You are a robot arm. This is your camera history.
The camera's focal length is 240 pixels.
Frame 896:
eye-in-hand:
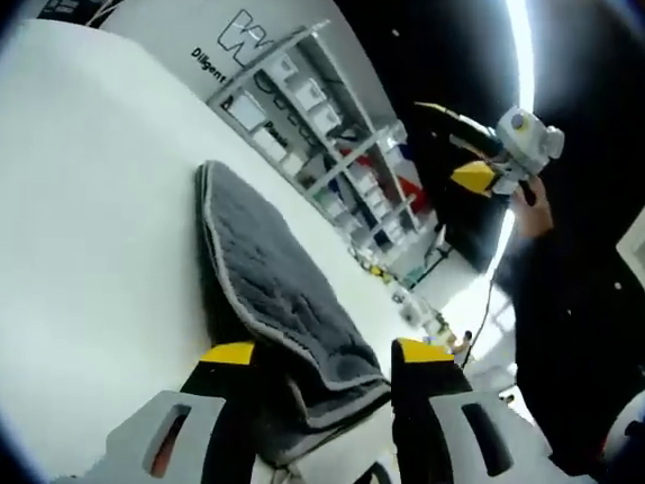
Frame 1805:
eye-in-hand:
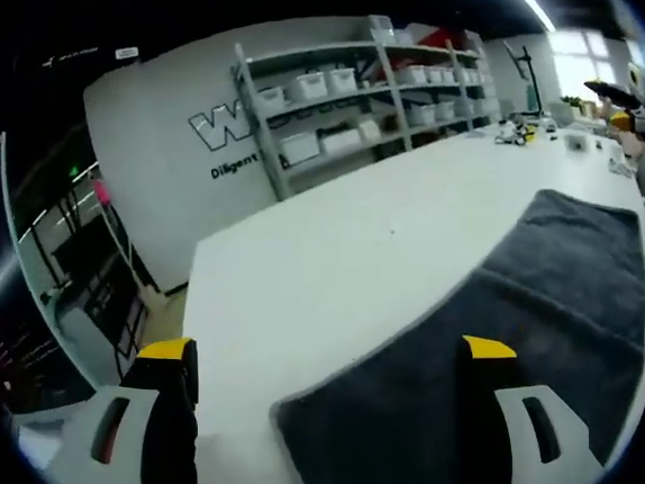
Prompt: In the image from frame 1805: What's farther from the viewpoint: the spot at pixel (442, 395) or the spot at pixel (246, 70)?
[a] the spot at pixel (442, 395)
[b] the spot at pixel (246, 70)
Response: b

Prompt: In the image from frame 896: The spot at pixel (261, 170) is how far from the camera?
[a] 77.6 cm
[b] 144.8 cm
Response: a

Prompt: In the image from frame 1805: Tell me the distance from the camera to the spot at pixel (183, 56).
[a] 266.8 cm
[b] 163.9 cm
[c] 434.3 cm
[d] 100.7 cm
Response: b

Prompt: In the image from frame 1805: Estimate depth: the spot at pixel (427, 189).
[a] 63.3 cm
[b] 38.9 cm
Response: a

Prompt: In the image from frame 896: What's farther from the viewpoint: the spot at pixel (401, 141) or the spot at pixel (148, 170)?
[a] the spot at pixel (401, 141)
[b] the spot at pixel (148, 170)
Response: a

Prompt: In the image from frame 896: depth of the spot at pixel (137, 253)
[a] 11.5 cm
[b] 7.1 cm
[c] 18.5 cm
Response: a

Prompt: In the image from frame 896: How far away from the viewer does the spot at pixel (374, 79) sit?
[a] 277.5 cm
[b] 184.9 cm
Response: a

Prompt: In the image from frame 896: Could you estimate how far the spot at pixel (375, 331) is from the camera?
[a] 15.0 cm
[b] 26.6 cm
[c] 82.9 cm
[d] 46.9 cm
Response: d

